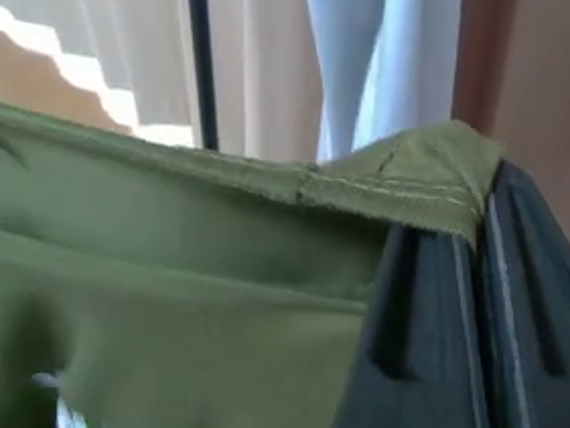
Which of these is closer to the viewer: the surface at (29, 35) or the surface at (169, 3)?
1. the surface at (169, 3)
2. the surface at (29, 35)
1
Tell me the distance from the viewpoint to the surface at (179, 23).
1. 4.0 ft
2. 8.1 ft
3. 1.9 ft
1
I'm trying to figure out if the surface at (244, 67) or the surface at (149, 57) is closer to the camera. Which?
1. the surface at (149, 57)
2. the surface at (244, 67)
2
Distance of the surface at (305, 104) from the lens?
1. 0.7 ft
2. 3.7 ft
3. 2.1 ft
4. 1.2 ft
2
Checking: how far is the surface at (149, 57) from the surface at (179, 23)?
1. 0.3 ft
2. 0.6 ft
2
